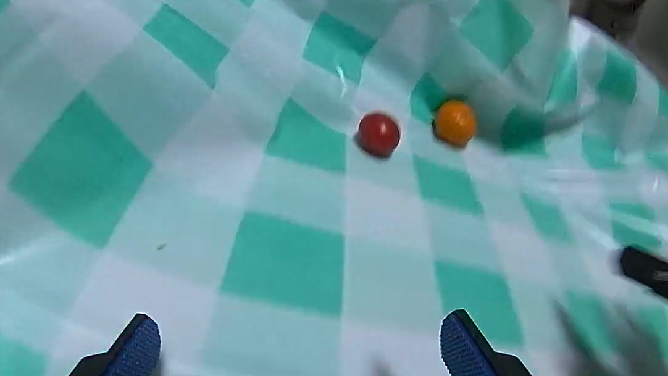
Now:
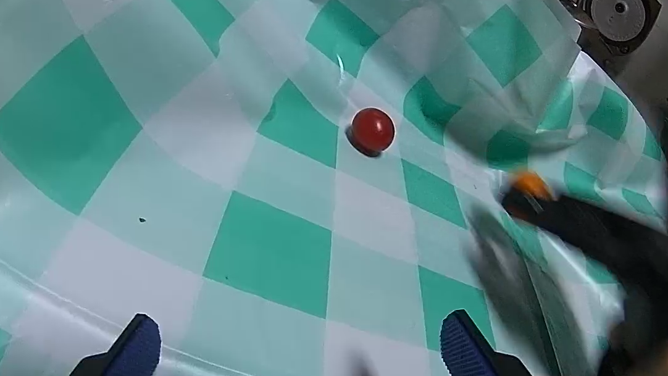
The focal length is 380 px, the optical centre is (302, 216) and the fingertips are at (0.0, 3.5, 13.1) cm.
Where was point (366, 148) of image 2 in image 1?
[375, 151]
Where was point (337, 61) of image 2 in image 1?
[337, 72]
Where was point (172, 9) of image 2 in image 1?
[164, 51]
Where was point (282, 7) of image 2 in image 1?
[275, 30]
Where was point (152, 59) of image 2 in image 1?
[153, 100]
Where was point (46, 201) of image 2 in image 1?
[72, 240]
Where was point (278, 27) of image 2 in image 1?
[274, 49]
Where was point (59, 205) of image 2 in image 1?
[84, 242]
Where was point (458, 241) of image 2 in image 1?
[475, 230]
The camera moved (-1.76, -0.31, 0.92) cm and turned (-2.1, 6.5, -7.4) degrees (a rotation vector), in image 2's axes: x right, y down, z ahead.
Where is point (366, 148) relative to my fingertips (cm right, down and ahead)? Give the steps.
In image 1: (375, 151)
Lens distortion: small
With the camera's turn undone = (375, 151) rotated by (2.1, -6.5, 7.4) degrees = (340, 145)
Shift in x = 340 - 366 = -26 px
Pixels from centre = 340 - 302 = 38 px
Depth = (focal length * move right - pixels from centre * move ahead) / shift = (380 * (-1.76) - 38 * 0.92) / (-26) = (-668.8 - 34.96) / (-26) = -703.76 / (-26) = 27.1 cm
Right of the camera ~ 4.7 cm
Down from the camera ~ -5.0 cm
From the fingertips = (right, down, depth) - fingertips = (4.7, -5.0, 27.1) - (0.0, 3.5, 13.1) = (4.7, -8.5, 14.0) cm
Would closing now pinch that exact spot? no
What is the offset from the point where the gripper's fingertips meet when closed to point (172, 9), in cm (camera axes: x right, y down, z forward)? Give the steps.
In image 1: (164, 51)
Lens distortion: too large to triangulate
Depth by eye ~ 16.0 cm
Right of the camera ~ -6.4 cm
Down from the camera ~ -10.3 cm
From the fingertips = (right, down, depth) - fingertips = (-6.4, -10.3, 16.0) - (0.0, 3.5, 13.1) = (-6.4, -13.8, 2.9) cm
Would closing now pinch that exact spot? no
